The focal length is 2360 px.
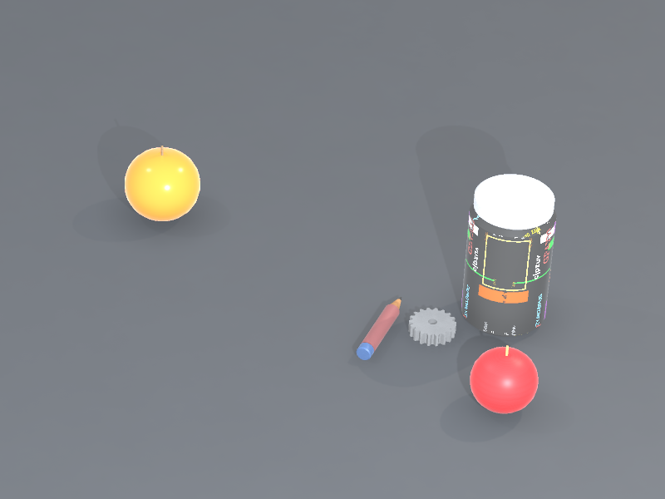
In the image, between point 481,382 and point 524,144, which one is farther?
point 524,144

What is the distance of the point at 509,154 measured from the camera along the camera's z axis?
2.502 meters

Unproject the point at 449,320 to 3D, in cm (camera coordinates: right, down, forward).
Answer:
(11.1, 6.7, 223.6)

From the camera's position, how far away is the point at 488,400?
2117 mm

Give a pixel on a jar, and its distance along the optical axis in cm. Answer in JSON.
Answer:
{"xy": [509, 255], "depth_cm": 217.7}

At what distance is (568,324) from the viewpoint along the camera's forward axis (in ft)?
7.408

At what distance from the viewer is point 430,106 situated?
2.575 metres

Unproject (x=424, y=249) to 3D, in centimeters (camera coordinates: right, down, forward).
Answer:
(9.2, 0.0, 235.2)

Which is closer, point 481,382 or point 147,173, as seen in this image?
point 481,382

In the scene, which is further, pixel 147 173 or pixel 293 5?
pixel 293 5

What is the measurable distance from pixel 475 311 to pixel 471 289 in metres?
0.023

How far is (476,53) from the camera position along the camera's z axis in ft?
8.770

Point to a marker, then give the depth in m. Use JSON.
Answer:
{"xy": [379, 330], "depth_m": 2.216}

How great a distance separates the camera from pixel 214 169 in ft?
8.061

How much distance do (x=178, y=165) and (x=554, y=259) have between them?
0.386 meters

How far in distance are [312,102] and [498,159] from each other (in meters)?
0.222

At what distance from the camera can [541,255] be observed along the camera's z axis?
2.189 m

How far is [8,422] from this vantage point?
2.106 meters

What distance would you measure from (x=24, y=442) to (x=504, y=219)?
0.480 meters
